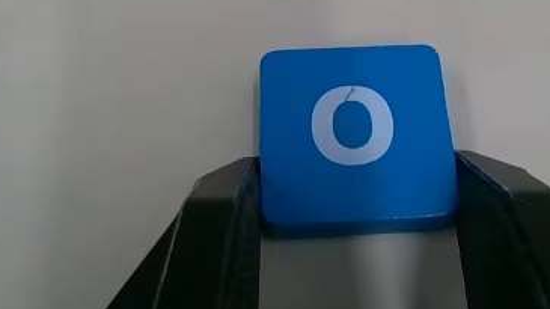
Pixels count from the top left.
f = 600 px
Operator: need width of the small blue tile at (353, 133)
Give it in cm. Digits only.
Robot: 3.1
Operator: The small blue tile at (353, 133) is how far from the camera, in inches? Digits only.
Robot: 3.8
